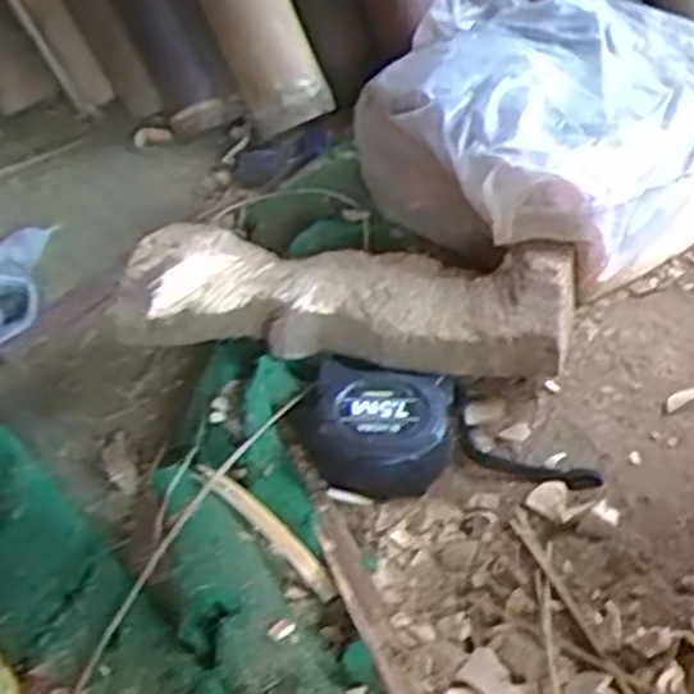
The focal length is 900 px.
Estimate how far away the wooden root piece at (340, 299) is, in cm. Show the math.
Endpoints: (119, 288), (574, 314)
Actual size ≈ 30.8 cm
Apparent size = √((574 − 119)² + (314 − 288)²) = 456 px
Depth = focal length × actual size / apparent size = 900 × 30.8 / 456 = 60.8 cm
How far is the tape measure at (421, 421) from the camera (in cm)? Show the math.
Endpoints: (291, 418), (601, 474)
Actual size ≈ 18.7 cm
Apparent size = √((601 − 291)² + (474 − 418)²) = 315 px
Depth = focal length × actual size / apparent size = 900 × 18.7 / 315 = 53.4 cm
